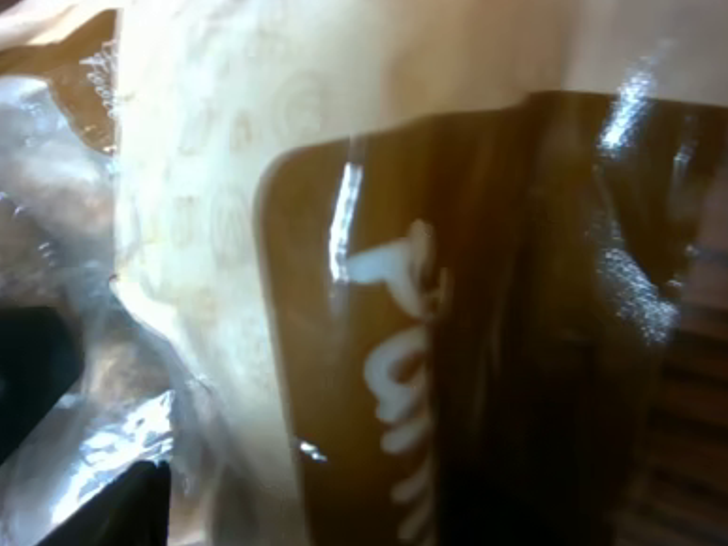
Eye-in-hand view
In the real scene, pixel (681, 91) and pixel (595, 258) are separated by 0.023 m, point to point.
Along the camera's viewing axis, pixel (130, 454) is 0.110 m out.
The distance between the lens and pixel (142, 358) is 0.111 m.
